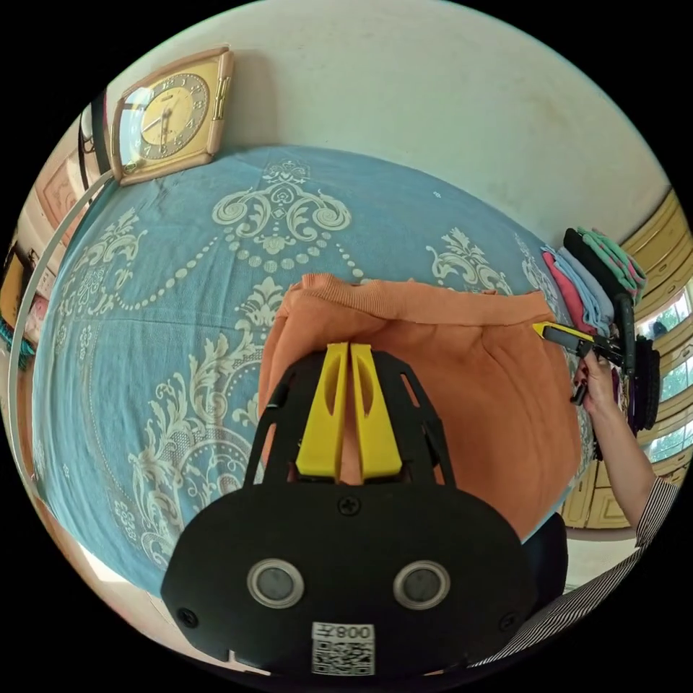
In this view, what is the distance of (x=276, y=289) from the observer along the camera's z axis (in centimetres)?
27.8

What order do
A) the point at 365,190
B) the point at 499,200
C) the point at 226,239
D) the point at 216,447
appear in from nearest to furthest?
the point at 216,447
the point at 226,239
the point at 365,190
the point at 499,200

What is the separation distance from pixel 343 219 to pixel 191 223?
30.7cm

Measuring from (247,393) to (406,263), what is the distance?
1.116 ft

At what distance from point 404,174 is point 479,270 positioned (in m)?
0.39

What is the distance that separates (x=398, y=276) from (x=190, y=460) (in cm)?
41.9

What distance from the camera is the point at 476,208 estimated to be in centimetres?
53.3

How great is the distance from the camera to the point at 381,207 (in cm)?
38.7

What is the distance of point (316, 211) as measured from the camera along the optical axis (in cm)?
34.3

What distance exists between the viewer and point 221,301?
0.829 ft

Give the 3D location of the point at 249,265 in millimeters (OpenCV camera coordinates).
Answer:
(-155, -134, 279)

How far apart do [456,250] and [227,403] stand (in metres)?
0.54

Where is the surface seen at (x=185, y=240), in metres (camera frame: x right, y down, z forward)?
(-0.298, -0.201, 0.265)

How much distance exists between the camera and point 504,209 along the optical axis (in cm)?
61.5

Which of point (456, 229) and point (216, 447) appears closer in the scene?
point (216, 447)

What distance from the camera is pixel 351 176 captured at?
406 millimetres

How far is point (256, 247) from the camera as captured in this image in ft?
0.95

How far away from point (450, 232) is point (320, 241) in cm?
34.4

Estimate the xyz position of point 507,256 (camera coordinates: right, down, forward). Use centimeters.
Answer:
(51.1, -30.1, 48.5)

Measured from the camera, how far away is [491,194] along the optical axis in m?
0.56

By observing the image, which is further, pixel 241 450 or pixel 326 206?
pixel 326 206

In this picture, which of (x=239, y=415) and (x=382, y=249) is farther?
(x=382, y=249)

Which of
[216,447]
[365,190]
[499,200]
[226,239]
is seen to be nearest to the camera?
[216,447]
